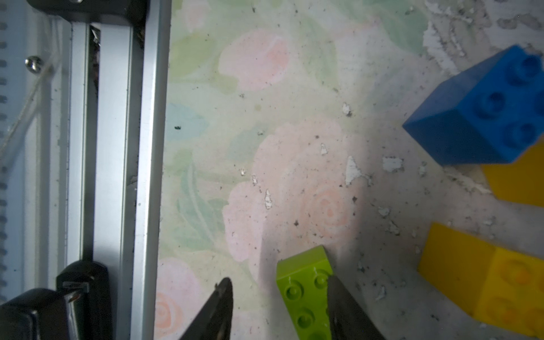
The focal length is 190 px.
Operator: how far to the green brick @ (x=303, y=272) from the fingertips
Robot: ~1.7 cm
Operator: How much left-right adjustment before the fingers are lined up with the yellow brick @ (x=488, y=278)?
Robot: 8.7 cm right
